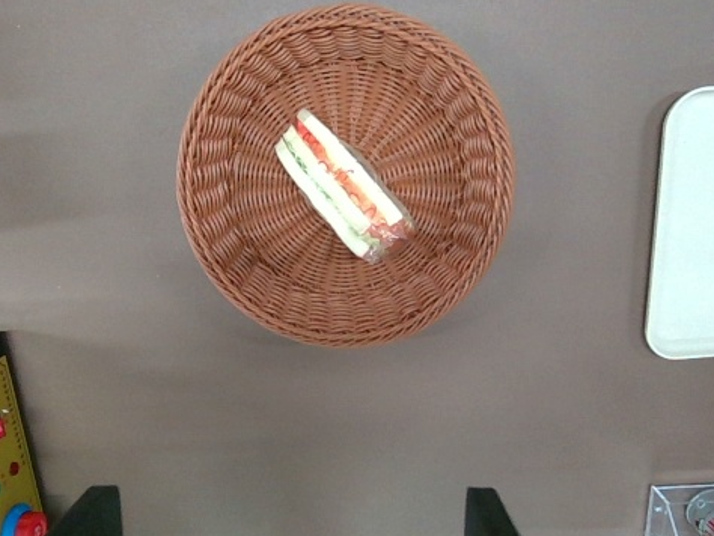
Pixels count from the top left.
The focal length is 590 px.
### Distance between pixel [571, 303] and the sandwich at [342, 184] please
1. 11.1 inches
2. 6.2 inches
1

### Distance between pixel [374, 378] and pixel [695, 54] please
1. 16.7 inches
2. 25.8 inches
1

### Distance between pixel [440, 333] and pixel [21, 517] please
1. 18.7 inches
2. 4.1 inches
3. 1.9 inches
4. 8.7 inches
1

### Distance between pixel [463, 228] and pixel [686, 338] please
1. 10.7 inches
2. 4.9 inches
1

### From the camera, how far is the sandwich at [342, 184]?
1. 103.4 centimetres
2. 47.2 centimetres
2

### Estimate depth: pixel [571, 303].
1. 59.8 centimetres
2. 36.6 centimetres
1

